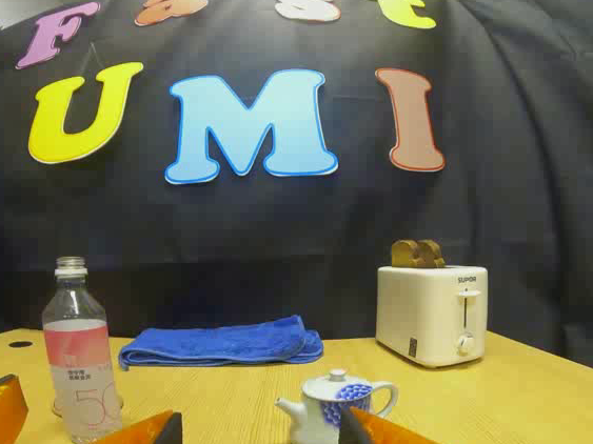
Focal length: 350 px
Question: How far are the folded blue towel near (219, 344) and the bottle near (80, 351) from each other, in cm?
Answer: 34.8 centimeters.

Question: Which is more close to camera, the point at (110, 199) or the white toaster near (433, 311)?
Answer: The white toaster near (433, 311).

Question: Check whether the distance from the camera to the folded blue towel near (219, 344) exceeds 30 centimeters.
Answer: Yes.

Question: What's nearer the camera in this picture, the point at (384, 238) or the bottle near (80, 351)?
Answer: The bottle near (80, 351).

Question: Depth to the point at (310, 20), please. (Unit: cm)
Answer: 78.6 centimeters.

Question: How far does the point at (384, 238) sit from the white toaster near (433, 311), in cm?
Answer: 27.1 centimeters.

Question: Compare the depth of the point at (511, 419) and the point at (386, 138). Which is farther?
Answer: The point at (386, 138).

